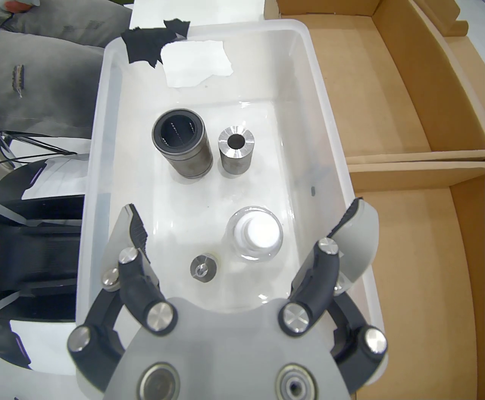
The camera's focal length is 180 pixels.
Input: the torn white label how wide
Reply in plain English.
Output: The span of the torn white label from edge to edge is 1.8 inches.
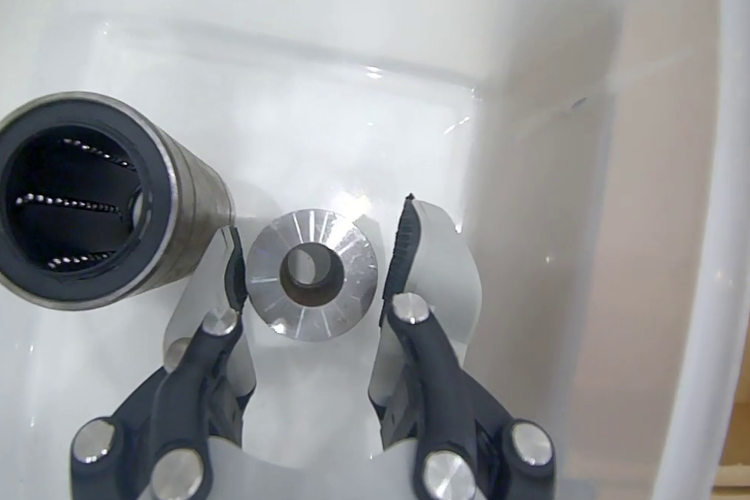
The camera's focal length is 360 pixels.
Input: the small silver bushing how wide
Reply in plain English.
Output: The span of the small silver bushing from edge to edge is 1.5 inches.
